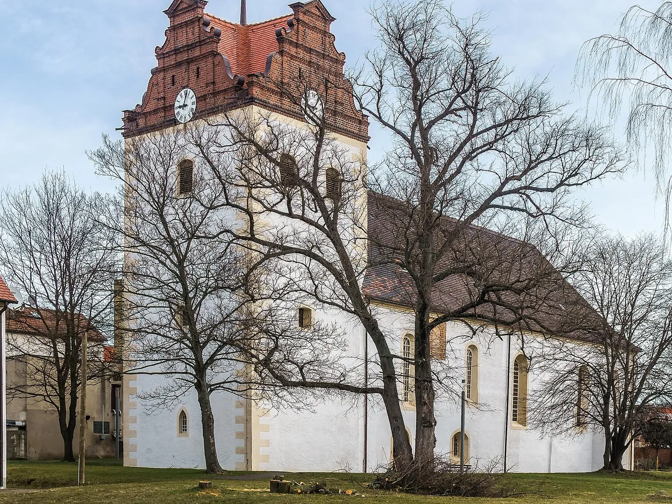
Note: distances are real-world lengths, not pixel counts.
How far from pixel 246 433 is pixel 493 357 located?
558 inches

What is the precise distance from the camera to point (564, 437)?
156 feet

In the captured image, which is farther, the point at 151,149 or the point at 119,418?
the point at 119,418

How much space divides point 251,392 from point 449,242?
12059mm

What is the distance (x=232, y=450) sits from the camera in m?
34.6

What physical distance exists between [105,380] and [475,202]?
3483 cm

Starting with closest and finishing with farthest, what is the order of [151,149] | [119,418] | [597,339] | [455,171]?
[455,171]
[151,149]
[597,339]
[119,418]

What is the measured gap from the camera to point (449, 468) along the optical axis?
925 inches

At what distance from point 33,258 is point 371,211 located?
14.6 meters

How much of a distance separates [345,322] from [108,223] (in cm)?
957

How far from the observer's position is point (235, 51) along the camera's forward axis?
3773 centimetres

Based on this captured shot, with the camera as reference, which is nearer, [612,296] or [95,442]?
[612,296]

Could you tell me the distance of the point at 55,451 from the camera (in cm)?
5514

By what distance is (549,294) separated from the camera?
25.0 m

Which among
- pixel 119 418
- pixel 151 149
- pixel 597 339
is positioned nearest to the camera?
pixel 151 149

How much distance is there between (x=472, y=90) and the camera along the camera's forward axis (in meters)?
25.5

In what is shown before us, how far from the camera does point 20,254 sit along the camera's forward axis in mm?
43031

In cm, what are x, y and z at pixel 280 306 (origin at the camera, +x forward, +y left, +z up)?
(3407, 190, -186)

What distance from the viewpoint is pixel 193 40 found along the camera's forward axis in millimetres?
37700

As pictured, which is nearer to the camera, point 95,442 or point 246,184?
point 246,184

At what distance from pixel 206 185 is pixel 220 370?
6589 millimetres

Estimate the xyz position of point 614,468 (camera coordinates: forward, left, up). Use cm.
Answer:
(4478, -1265, -980)

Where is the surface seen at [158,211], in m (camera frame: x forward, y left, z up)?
(30.20, 5.33, 1.23)
